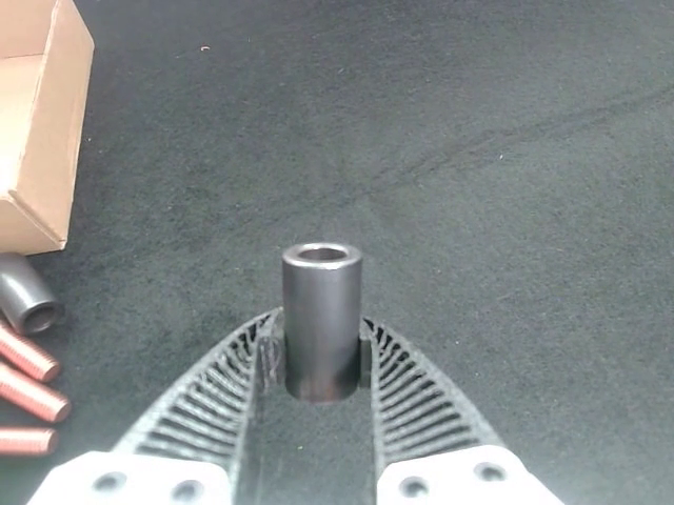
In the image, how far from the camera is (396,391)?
97mm

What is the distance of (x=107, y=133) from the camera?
0.252m

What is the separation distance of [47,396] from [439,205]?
17.5 centimetres

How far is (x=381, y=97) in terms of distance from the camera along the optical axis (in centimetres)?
25.8

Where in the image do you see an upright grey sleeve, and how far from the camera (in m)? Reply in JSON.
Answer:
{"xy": [321, 317], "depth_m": 0.111}

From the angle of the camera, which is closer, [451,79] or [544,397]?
[544,397]

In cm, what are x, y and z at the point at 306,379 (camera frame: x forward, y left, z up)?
(11.7, 0.6, -3.3)

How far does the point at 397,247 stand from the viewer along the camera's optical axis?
20.8 cm

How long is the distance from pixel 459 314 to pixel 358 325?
0.282ft

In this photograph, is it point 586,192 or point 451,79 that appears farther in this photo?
point 451,79

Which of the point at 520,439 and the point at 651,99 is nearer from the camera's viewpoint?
the point at 520,439

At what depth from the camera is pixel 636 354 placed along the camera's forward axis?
0.179 m

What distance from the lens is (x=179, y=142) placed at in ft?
0.810

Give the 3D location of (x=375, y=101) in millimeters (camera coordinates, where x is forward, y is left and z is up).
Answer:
(257, -23, 77)

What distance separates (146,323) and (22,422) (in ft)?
0.179

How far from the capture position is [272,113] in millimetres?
255

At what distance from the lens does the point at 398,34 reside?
11.25 inches

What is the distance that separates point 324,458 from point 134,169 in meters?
0.163
